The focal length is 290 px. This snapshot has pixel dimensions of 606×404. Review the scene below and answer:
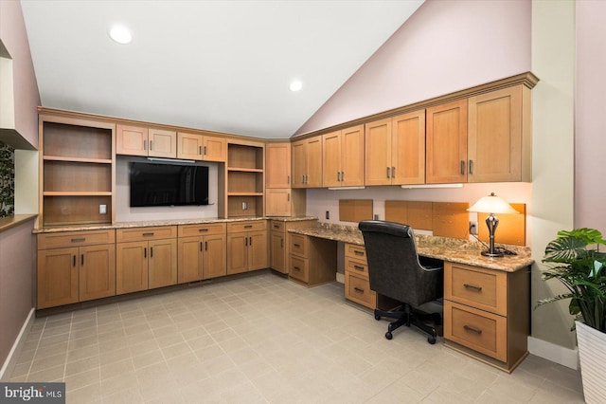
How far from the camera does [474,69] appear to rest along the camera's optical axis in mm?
2916

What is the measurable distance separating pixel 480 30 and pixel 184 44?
302cm

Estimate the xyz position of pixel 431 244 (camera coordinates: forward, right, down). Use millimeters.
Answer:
(3254, 1428, 469)

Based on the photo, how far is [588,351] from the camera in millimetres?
1805

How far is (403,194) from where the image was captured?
141 inches

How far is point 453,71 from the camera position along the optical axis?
309 centimetres

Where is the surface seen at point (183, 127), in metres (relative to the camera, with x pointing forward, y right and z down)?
(4.18, -1.71, -1.06)

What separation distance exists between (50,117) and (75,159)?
51cm

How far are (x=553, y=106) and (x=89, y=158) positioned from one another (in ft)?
15.9

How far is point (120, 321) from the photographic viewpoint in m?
3.06

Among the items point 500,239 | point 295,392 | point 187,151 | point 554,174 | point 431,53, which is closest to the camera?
point 295,392

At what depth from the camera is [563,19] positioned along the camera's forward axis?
89.7 inches

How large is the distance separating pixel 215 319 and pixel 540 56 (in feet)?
12.6

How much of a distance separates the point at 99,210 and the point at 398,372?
4.00 m

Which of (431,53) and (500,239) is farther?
(431,53)

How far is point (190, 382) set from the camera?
2.07m

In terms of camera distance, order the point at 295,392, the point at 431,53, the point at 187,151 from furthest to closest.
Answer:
the point at 187,151
the point at 431,53
the point at 295,392

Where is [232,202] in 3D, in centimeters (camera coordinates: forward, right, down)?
(499, -120, 1)

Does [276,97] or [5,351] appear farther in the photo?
[276,97]

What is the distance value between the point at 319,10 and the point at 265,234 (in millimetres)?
3176

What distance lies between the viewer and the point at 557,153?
91.0 inches

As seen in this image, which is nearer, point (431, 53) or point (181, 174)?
point (431, 53)

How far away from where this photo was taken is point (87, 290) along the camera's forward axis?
3.37 meters
